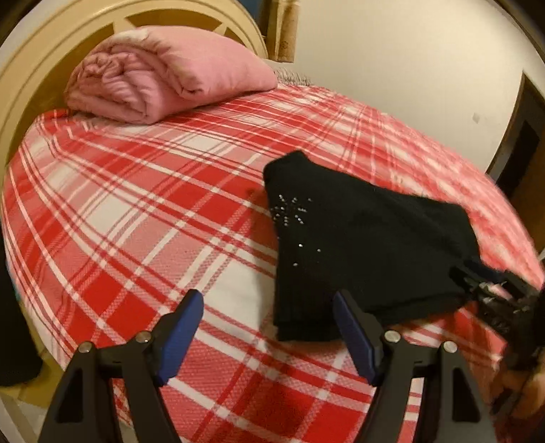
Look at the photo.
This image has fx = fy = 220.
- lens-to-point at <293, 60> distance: 1.407 metres
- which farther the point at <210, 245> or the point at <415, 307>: the point at <210, 245>
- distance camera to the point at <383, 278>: 0.134 metres
